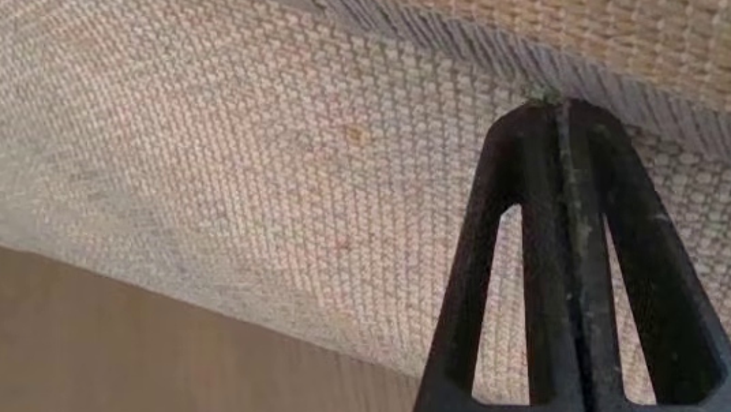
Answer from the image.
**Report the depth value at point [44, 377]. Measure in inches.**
roughly 19.0 inches

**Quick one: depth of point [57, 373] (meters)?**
roughly 0.476 meters

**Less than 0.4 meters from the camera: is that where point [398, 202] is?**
yes

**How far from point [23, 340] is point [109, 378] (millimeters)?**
roughly 78 millimeters

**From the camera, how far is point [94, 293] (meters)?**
roughly 0.458 meters

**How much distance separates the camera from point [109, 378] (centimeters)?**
roughly 44.7 centimeters

